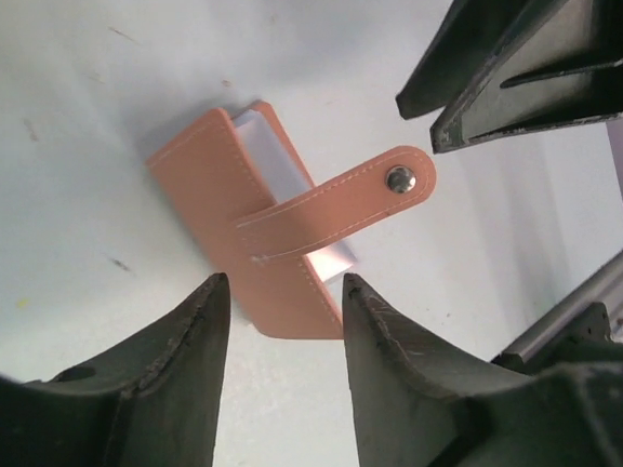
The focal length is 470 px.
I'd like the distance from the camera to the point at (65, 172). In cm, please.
20.2 cm.
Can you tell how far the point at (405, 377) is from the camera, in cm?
7.0 cm.
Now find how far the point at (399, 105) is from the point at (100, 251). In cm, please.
16.6 cm.
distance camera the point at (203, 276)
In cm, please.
23.7 cm.
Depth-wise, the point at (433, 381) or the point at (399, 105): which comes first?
The point at (433, 381).
